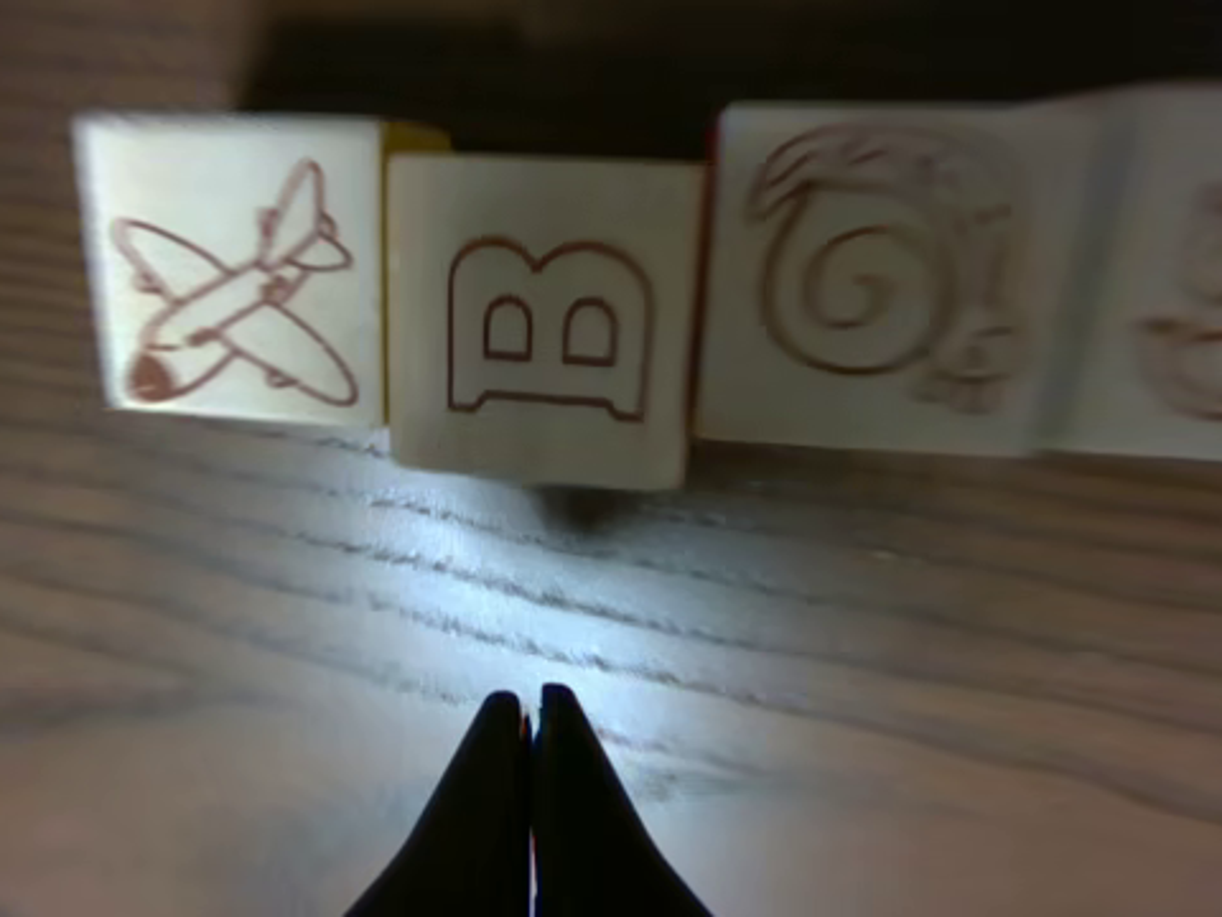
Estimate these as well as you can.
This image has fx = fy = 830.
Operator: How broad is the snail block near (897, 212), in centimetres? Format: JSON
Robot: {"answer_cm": 2.9}
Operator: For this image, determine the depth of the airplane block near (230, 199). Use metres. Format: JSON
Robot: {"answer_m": 0.077}
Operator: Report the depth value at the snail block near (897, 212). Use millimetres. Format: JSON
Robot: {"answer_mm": 68}
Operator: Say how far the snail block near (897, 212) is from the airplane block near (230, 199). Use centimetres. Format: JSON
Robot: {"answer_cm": 5.9}
